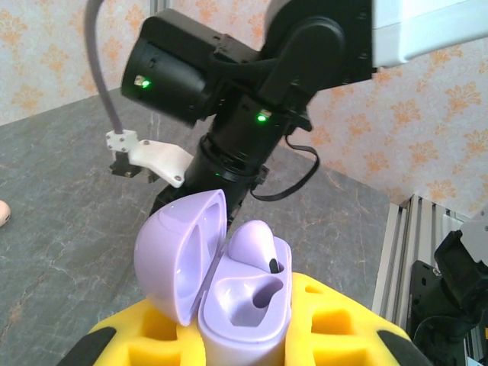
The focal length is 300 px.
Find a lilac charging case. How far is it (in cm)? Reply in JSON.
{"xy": [188, 277], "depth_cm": 6.8}
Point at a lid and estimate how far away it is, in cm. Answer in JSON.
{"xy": [178, 242], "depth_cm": 6.1}
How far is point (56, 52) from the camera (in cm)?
59.1
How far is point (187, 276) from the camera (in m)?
0.07
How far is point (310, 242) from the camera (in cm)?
49.1
